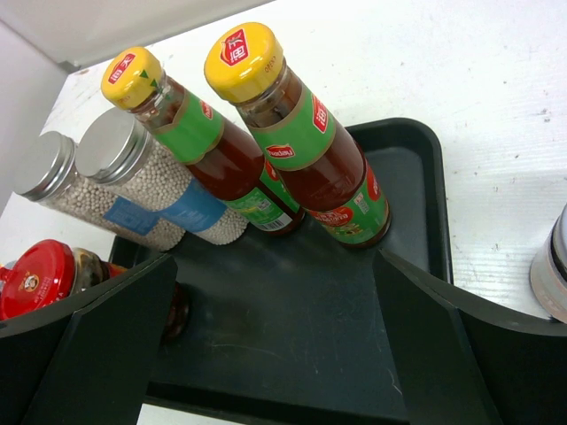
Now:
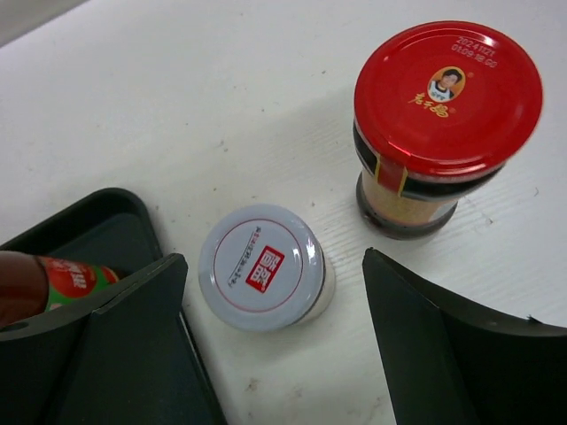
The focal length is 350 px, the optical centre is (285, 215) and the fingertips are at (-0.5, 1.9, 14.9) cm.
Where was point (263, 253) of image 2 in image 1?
out of view
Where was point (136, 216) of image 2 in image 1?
[418, 155]
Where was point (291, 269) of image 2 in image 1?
out of view
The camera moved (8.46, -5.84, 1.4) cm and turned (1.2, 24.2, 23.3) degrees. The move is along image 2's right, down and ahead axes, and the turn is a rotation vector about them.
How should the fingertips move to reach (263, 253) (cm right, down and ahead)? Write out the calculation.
Match in image 1: out of view, so can't triangulate
Estimated depth ≈ 16.8 cm
Right of the camera = (x - centre x) × depth / focal length = (263 - 285) × 16.8 / 350 = -1.1 cm
Down from the camera = (y - centre y) × depth / focal length = (253 - 215) × 16.8 / 350 = 1.8 cm
From the fingertips = (right, down, depth) - fingertips = (-1.1, 1.8, 16.8) - (-0.5, 1.9, 14.9) = (-0.6, -0.1, 1.9) cm
Would closing now pinch that exact spot? maybe
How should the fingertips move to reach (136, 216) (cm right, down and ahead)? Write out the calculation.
Match in image 1: (418, 155)
Lens distortion: small
Corrected for the turn = (418, 155) rotated by (-1.2, -24.2, -23.3) degrees = (237, 149)
Shift in x = 237 - 136 = 101 px
Pixels from centre = 237 - 285 = -48 px
Depth = (focal length × move right - pixels from centre × move ahead) / shift = (350 × 8.46 - (-48) × 1.4) / 101 = (2961 - (-67.2)) / 101 = 3028.2 / 101 = 30.0 cm
Right of the camera = (x - centre x) × depth / focal length = (136 - 285) × 30.0 / 350 = -12.8 cm
Down from the camera = (y - centre y) × depth / focal length = (216 - 215) × 30.0 / 350 = 0.1 cm
From the fingertips = (right, down, depth) - fingertips = (-12.8, 0.1, 30.0) - (-0.5, 1.9, 14.9) = (-12.3, -1.8, 15.1) cm
Would closing now pinch that exact spot? no
